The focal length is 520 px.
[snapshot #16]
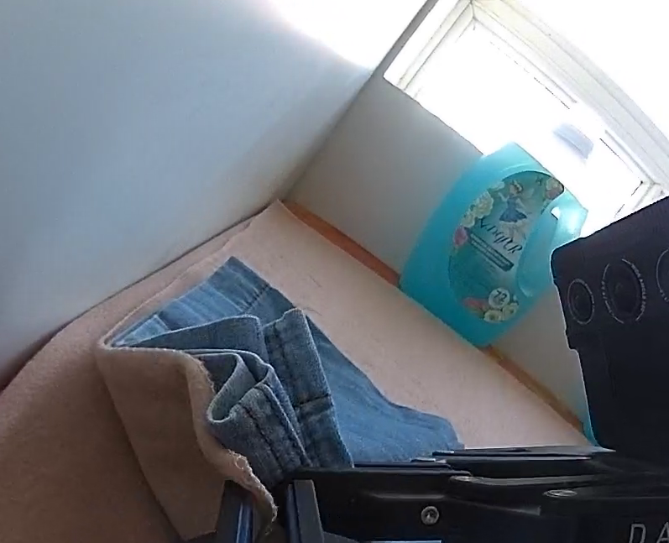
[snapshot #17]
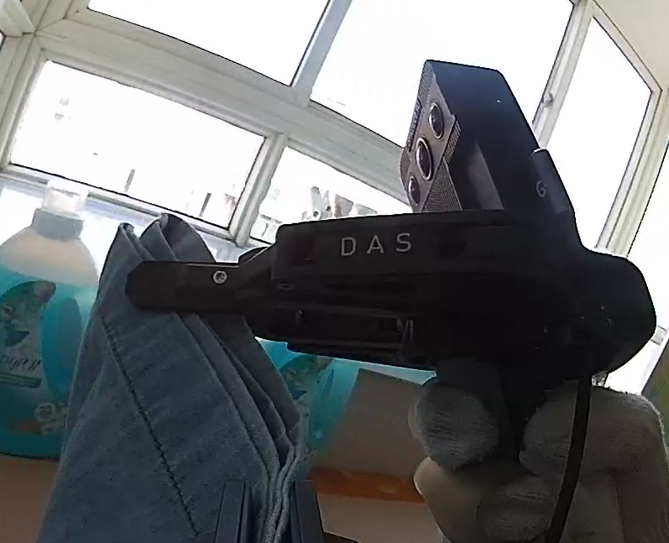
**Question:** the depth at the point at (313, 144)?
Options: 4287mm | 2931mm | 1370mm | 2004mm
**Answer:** 1370mm

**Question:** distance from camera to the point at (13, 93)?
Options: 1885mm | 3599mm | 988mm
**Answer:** 988mm

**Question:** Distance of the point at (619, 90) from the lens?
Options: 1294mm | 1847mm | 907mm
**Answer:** 1847mm

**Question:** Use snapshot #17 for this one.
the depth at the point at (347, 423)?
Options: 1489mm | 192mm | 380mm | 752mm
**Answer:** 752mm

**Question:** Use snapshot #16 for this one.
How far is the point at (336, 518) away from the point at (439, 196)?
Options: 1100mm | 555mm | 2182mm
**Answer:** 555mm

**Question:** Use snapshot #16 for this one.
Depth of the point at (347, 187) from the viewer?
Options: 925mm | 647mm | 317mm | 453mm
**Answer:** 647mm

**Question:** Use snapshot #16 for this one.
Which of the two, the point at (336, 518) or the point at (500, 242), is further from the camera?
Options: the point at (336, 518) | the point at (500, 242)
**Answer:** the point at (500, 242)

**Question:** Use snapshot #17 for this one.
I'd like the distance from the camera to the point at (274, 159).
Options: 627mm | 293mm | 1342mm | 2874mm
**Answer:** 1342mm

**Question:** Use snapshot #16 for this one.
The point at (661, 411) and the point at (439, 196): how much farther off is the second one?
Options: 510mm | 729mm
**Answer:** 510mm

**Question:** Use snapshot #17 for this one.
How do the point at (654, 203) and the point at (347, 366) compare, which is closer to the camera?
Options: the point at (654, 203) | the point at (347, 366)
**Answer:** the point at (347, 366)

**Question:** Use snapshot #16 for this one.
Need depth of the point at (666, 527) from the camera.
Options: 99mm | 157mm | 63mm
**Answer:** 99mm

